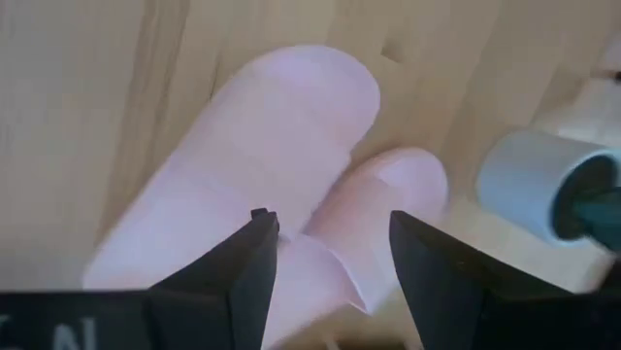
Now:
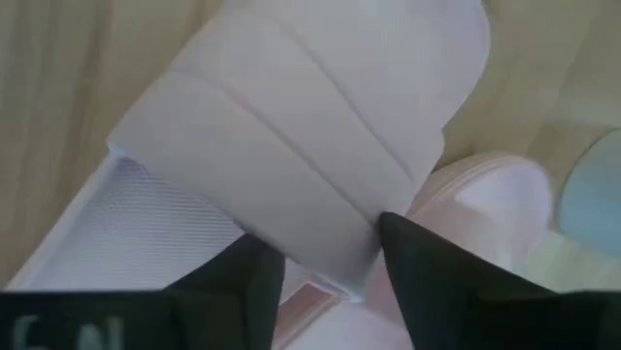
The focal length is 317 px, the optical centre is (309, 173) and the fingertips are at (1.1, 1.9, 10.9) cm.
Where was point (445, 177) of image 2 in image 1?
[372, 160]
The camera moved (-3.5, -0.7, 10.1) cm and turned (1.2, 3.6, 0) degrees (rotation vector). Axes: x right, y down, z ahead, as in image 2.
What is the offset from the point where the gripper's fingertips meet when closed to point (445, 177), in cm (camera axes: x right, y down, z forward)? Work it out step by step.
In image 1: (372, 160)
Lens distortion: small
With the camera's turn undone = (372, 160) rotated by (-1.2, -3.6, 0) degrees = (351, 167)
Disparity in x = 351 - 445 = -94 px
Pixels from centre = 351 - 309 = 42 px
Depth = (focal length * move right - pixels from centre * move ahead) / disparity = (317 * (-3.5) - 42 * 10.1) / (-94) = (-1109.5 - 424.2) / (-94) = -1533.7 / (-94) = 16.3 cm
Right of the camera = (x - centre x) * depth / focal length = (445 - 309) * 16.3 / 317 = 7.0 cm
Down from the camera = (y - centre y) * depth / focal length = (177 - 173) * 16.3 / 317 = 0.2 cm
Offset = (right, down, depth) - fingertips = (7.0, 0.2, 16.3) - (1.1, 1.9, 10.9) = (5.9, -1.7, 5.4) cm
Is that point where the fingertips would close? no
